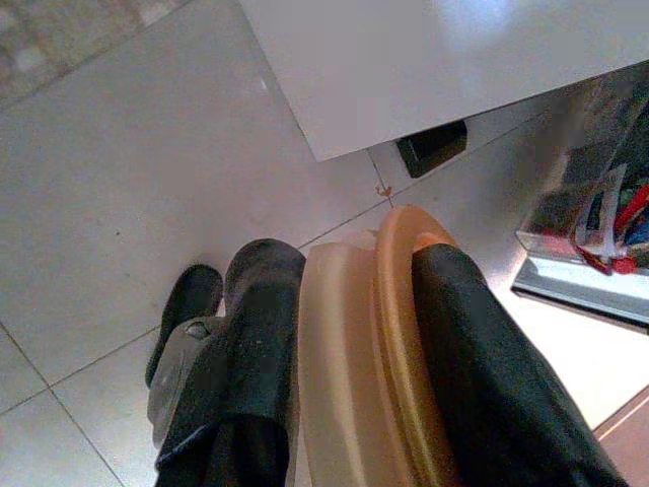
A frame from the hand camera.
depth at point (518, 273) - 29 in
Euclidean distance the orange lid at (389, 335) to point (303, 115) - 21 in
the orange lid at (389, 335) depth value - 3 in
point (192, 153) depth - 23 in
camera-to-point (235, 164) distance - 24 in
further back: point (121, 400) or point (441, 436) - point (121, 400)
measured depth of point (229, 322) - 3 in
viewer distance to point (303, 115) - 22 in
